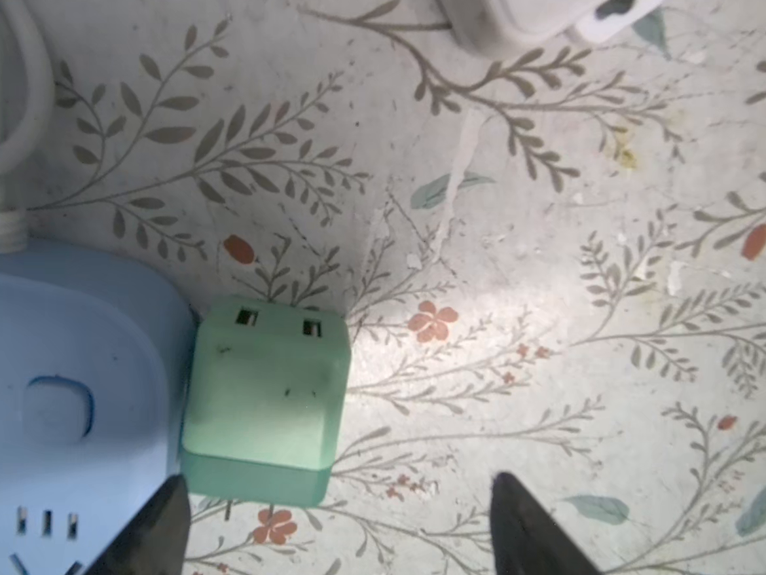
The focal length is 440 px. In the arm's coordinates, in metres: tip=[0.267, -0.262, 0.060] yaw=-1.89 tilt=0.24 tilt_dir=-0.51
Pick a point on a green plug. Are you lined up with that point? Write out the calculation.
Green plug: at (268, 401)
Spot straight below the gripper: (331, 436)
Gap right in the picture ≈ -0.017 m
Gap up in the picture ≈ 0.009 m
Picture right, in the arm's axes = (cos(yaw), sin(yaw)) = (cos(-1.89), sin(-1.89)) = (-0.314, -0.949)
Picture up, in the arm's axes = (-sin(yaw), cos(yaw)) = (0.949, -0.314)
Move = gap right × picture right + gap up × picture up = -0.017 × (-0.314, -0.949) + 0.009 × (0.949, -0.314) = (0.014, 0.013) m
Target = tip + move = (0.267, -0.262) + (0.014, 0.013) = (0.281, -0.249) m
Length of the move = √(0.014² + 0.013²) = 0.019 m
Lined up (within 0.02 m)? 0.019 < 0.02, so yes
